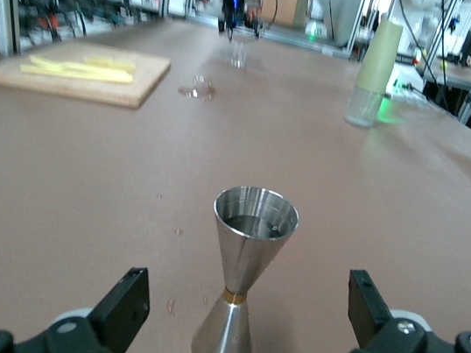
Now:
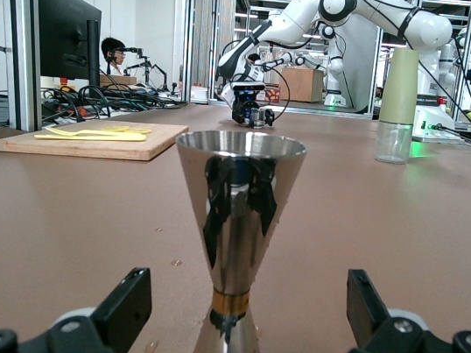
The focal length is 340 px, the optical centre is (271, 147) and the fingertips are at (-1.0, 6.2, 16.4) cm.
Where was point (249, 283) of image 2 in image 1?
[252, 284]
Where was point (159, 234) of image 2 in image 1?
[159, 201]
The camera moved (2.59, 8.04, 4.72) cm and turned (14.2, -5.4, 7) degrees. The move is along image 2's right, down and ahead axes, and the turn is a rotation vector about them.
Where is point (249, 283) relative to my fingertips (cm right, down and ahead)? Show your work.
Same point in image 1: (252, 284)
Lens distortion: small
Corrected for the turn = (252, 284) rotated by (-14.2, 5.4, -7) degrees = (309, 395)
Disparity in y = 395 - 283 = 112 px
Pixels from centre = 395 - 147 = 248 px
Depth = (focal length × move down - pixels from centre × move ahead) / disparity = (340 × 8.04 - 248 × 4.72) / 112 = (2733.6 - 1170.56) / 112 = 1563.04 / 112 = 14.0 cm
Right of the camera = (x - centre x) × depth / focal length = (249 - 271) × 14.0 / 340 = -0.9 cm
Down from the camera = (y - centre y) × depth / focal length = (283 - 147) × 14.0 / 340 = 5.6 cm
Offset = (right, down, depth) - fingertips = (-0.9, 5.6, 14.0) - (-1.0, 6.2, 16.4) = (0.1, -0.6, -2.4) cm
Would closing now pinch that exact spot? yes
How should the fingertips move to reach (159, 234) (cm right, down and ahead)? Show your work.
Same point in image 1: (159, 201)
Lens distortion: small
Corrected for the turn = (159, 201) rotated by (-14.2, 5.4, -7) degrees = (199, 302)
Disparity in y = 302 - 234 = 68 px
Pixels from centre = 302 - 147 = 155 px
Depth = (focal length × move down - pixels from centre × move ahead) / disparity = (340 × 8.04 - 155 × 4.72) / 68 = (2733.6 - 731.6) / 68 = 2002 / 68 = 29.4 cm
Right of the camera = (x - centre x) × depth / focal length = (159 - 271) × 29.4 / 340 = -9.7 cm
Down from the camera = (y - centre y) × depth / focal length = (234 - 147) × 29.4 / 340 = 7.5 cm
Offset = (right, down, depth) - fingertips = (-9.7, 7.5, 29.4) - (-1.0, 6.2, 16.4) = (-8.7, 1.3, 13.0) cm
Would closing now pinch that exact spot? no
